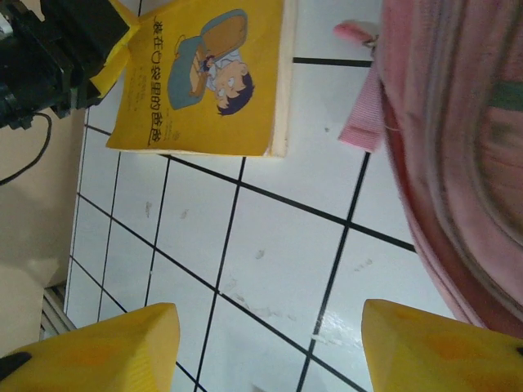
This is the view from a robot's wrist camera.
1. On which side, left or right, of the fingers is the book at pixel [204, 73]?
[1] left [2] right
[1]
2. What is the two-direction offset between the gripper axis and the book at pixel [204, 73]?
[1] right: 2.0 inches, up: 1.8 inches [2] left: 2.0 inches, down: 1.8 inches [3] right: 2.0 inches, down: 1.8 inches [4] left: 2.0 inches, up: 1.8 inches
[4]
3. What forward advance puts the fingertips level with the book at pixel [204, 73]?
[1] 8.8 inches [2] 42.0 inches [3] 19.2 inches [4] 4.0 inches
[1]
